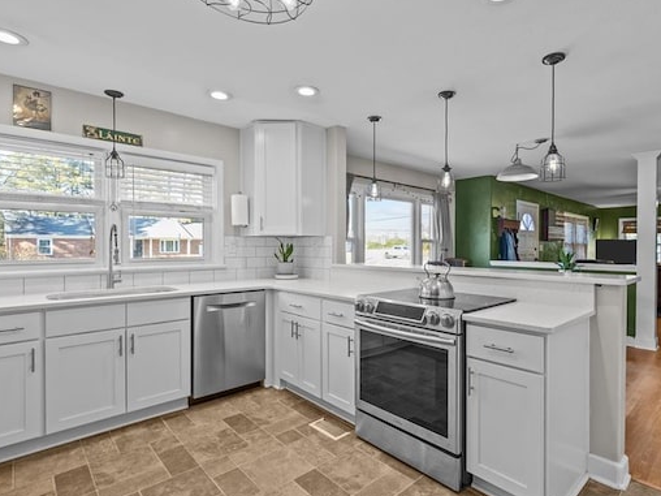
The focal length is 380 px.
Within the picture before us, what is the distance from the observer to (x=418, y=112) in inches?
131

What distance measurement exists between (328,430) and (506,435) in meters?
1.26

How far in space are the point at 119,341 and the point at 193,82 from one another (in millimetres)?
1882

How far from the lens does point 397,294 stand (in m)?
2.50

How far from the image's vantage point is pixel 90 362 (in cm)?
258

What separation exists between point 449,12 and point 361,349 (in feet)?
6.49

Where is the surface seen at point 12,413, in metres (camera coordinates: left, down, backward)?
(1.81, 0.95, -2.35)

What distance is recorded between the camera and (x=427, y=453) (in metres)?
2.03

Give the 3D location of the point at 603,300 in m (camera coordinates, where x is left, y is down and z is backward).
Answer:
(-1.48, 0.28, -1.93)

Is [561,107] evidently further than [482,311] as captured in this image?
Yes

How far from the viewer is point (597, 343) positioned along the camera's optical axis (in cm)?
196

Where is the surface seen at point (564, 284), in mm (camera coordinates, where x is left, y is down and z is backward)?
(-1351, 208, -2068)

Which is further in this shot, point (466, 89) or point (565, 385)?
point (466, 89)

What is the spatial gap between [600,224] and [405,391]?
1154 centimetres

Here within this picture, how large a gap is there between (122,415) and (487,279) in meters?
2.67

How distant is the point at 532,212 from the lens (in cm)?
730

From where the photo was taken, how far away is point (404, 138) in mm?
4200

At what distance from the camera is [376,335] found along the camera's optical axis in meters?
2.32

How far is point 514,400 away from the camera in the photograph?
169cm

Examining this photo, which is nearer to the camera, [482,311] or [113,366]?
[482,311]

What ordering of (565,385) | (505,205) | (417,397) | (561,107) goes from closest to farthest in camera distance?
(565,385) → (417,397) → (561,107) → (505,205)

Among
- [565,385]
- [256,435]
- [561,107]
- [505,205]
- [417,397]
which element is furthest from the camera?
[505,205]

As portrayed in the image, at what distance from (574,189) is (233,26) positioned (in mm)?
7824
